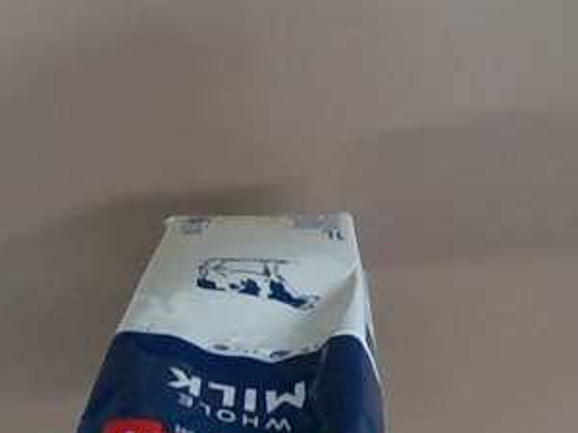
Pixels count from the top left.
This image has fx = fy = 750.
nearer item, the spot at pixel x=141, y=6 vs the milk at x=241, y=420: milk at x=241, y=420
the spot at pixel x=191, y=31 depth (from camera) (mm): 392
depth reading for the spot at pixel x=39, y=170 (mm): 416
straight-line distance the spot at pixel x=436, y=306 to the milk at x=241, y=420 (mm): 288
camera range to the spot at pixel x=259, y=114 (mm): 406
